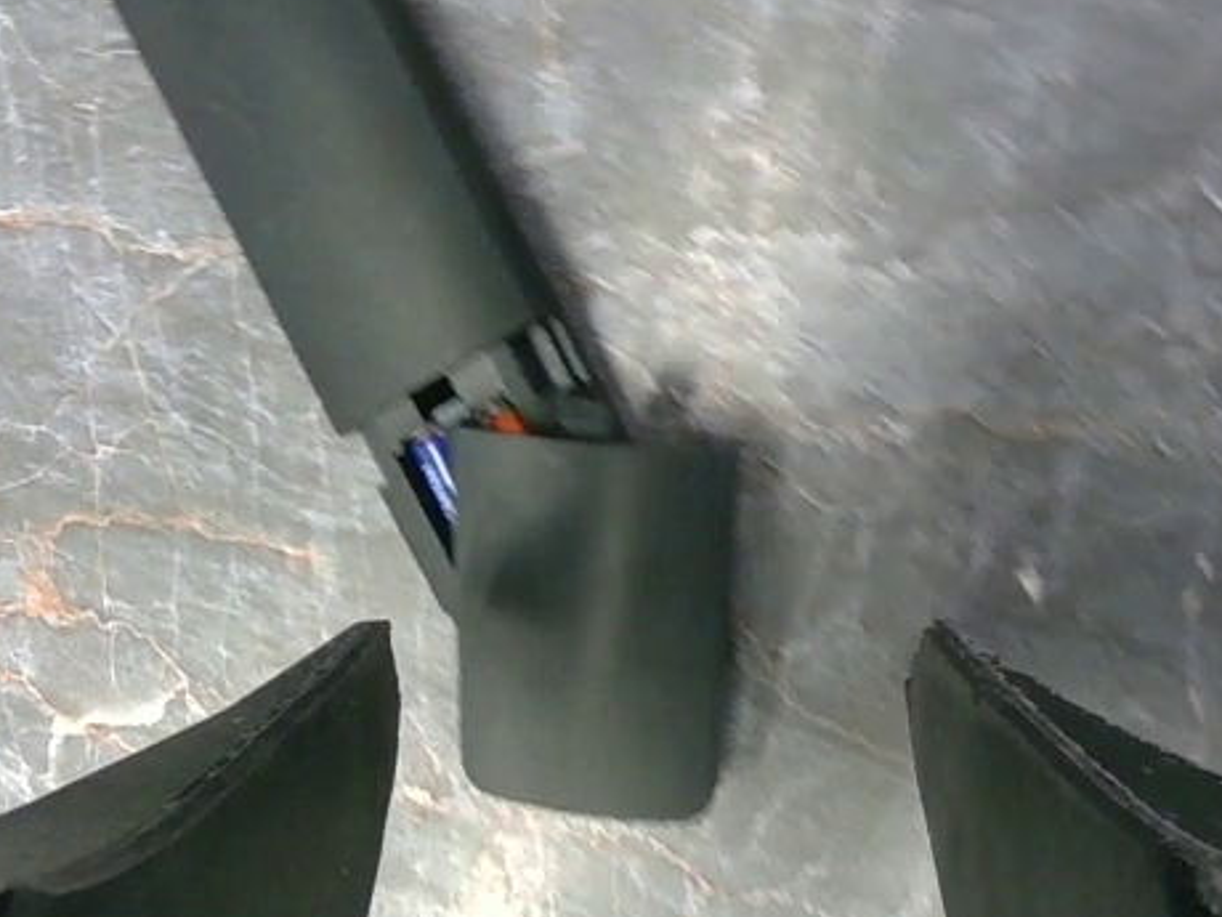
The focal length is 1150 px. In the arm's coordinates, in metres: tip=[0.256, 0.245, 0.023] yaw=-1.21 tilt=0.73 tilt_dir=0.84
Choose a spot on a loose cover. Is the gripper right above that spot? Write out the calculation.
Loose cover: pixel (588, 697)
Where the gripper would land: (661, 637)
Gap right in the image ≈ -0.009 m
Gap up in the image ≈ -0.009 m
Image right, in the arm's axes = (cos(yaw), sin(yaw)) = (cos(-1.21), sin(-1.21)) = (0.353, -0.936)
Image up, in the arm's axes = (-sin(yaw), cos(yaw)) = (0.936, 0.353)
Move = gap right × image right + gap up × image up = -0.009 × (0.353, -0.936) + (-0.009) × (0.936, 0.353) = (-0.012, 0.005) m
Goal = tip + move = (0.256, 0.245) + (-0.012, 0.005) = (0.244, 0.250) m
Distance to move = √((-0.012)² + 0.005²) = 0.013 m
Lined up (within 0.02 m)? 0.013 < 0.02, so yes
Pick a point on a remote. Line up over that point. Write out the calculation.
Remote: pixel (304, 139)
Where the gripper would land: (661, 637)
Gap right in the image ≈ -0.052 m
Gap up in the image ≈ 0.064 m
Image right, in the arm's axes = (cos(yaw), sin(yaw)) = (cos(-1.21), sin(-1.21)) = (0.353, -0.936)
Image up, in the arm's axes = (-sin(yaw), cos(yaw)) = (0.936, 0.353)
Move = gap right × image right + gap up × image up = -0.052 × (0.353, -0.936) + 0.064 × (0.936, 0.353) = (0.042, 0.071) m
Goal = tip + move = (0.256, 0.245) + (0.042, 0.071) = (0.298, 0.316) m
Distance to move = √(0.042² + 0.071²) = 0.082 m
Lined up to begin with (within 0.02 m)? 0.082 ≥ 0.02, so no
